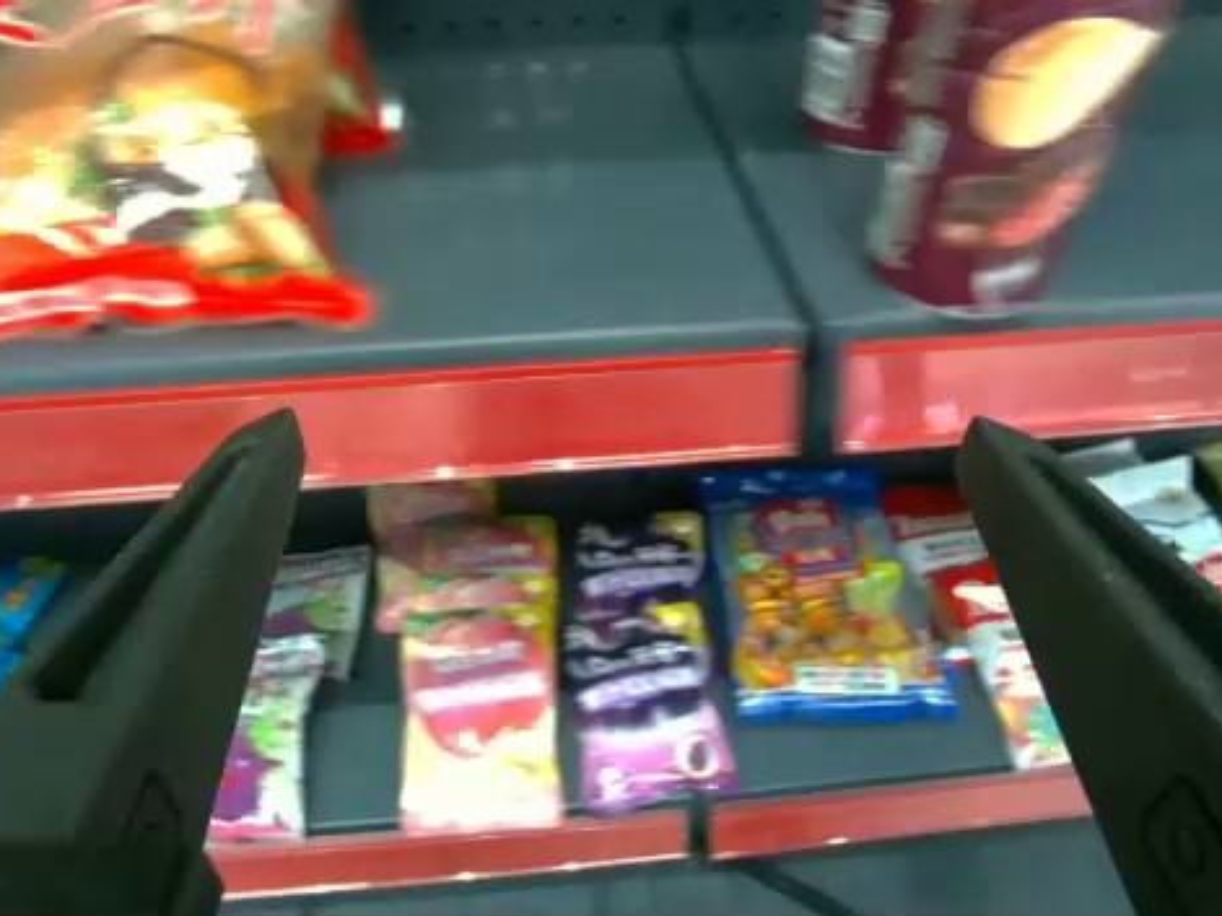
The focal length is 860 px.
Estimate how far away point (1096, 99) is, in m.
0.250
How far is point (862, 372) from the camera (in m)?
0.302
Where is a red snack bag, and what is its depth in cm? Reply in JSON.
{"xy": [120, 206], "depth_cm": 29.2}
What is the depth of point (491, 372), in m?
0.296
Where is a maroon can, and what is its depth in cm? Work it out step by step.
Position in the image: (1026, 73)
Edges: (906, 86), (1102, 175)
Apparent span = √((1102 − 906)² + (175 − 86)²) = 215 px
Actual span ≈ 6.8 cm
Distance from the camera = focal length × actual span ÷ apparent span = 860 × 6.8 ÷ 215 = 27.2 cm
